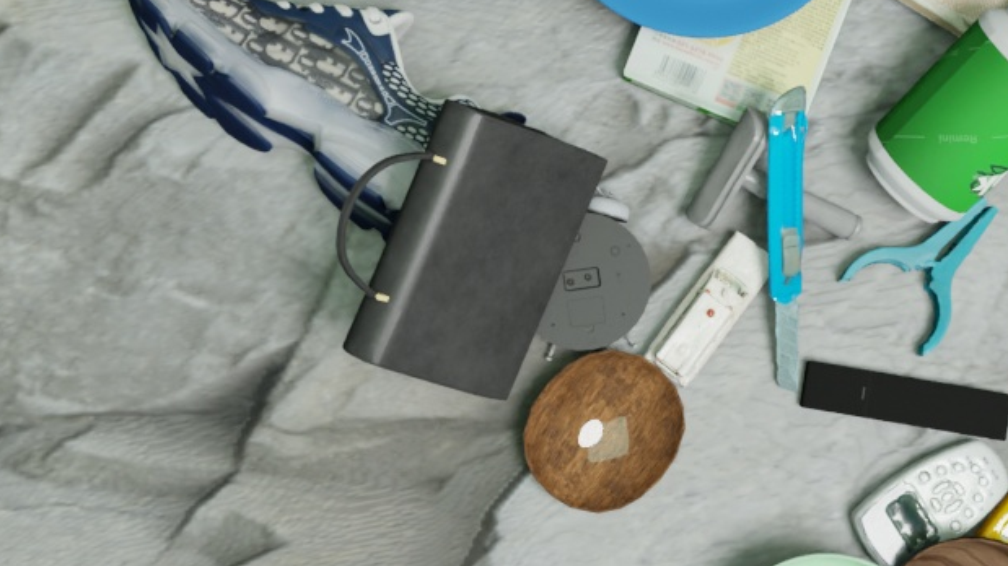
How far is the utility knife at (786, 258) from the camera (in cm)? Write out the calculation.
Edge pixels: (786, 91), (786, 391)
Real size across the line of sight ≈ 20.5 cm
Size in pixels = 391 - 91 = 300 px
Focal length ≈ 1490 px
Distance = focal length · real size / size in pixels = 1490 · 20.5 / 300 = 101.8 cm
